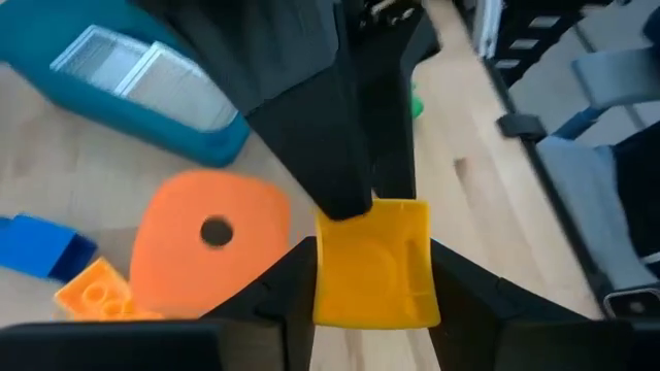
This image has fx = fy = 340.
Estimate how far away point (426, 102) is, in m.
0.360
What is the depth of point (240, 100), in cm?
8.4
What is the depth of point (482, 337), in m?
0.064
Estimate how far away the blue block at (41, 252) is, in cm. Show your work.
Physical size: about 3.2 cm
Edge pixels: (35, 275), (51, 223)
Size in the image = sqrt((51 - 35)^2 + (275 - 223)^2) = 54 px
Distance from the camera = focal length * physical size / size in the image = 340 * 3.2 / 54 = 20.1 cm
